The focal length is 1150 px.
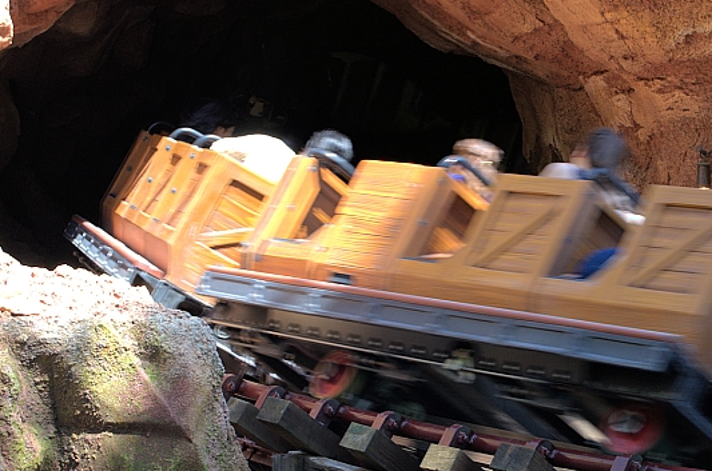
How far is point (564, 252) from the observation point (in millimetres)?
5490

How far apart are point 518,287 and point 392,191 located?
1.39 meters

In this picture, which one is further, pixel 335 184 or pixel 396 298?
pixel 335 184

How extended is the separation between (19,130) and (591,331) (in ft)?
29.9

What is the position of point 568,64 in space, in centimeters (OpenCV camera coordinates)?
(183, -148, 980)

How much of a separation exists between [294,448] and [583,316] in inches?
58.3

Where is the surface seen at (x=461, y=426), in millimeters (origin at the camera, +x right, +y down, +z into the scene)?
(474, 857, 5111)

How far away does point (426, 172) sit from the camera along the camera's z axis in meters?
6.44

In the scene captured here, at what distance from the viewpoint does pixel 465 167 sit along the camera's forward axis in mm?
6543

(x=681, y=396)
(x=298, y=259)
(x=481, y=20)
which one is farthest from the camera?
(x=481, y=20)

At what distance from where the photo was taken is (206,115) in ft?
43.9

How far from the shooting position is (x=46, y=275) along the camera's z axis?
586 cm

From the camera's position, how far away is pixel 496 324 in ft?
17.5

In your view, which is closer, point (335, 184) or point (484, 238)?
point (484, 238)

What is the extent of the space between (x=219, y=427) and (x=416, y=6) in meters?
6.24

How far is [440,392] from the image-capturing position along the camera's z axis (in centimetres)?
591

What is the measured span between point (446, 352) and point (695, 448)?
1278 mm

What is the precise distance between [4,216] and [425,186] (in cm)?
791

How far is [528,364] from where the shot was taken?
5157mm

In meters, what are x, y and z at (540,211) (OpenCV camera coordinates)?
(0.92, -0.12, 5.66)

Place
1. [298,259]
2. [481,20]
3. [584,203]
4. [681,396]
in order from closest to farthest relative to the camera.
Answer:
[681,396], [584,203], [298,259], [481,20]

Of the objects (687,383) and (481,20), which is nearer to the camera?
(687,383)

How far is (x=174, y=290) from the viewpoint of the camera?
8.05 meters
